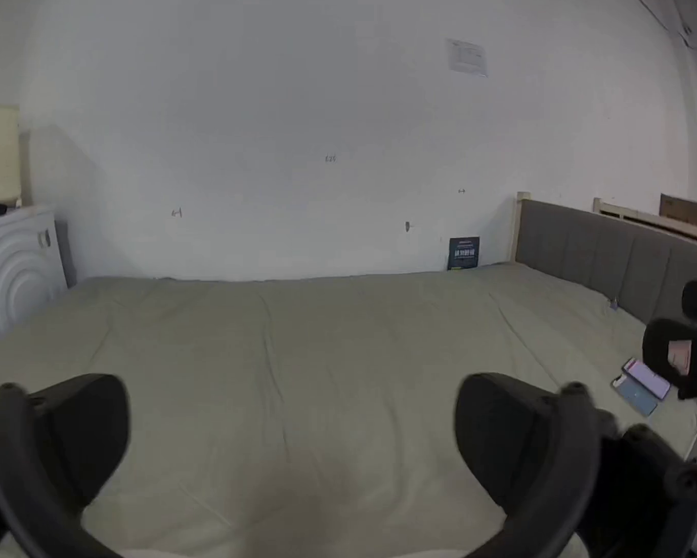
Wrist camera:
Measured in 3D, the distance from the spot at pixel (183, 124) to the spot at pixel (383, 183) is eight hundred sixty millimetres.
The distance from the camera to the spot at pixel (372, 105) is one thousand forty-eight millimetres.
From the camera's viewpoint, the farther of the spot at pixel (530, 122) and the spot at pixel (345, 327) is the spot at pixel (530, 122).
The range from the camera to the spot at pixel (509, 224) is one thousand three hundred eighty-three millimetres.
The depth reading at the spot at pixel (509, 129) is one thousand two hundred seventeen millimetres.
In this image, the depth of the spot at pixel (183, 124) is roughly nine hundred two millimetres.
